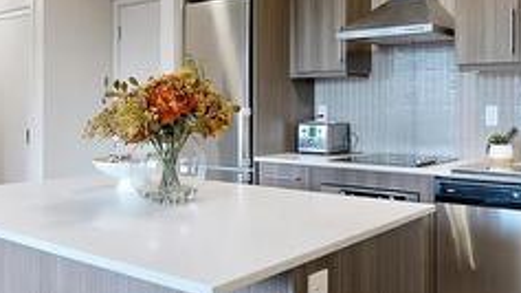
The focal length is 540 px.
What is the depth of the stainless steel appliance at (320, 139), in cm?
359.5
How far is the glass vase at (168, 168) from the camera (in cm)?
181.7
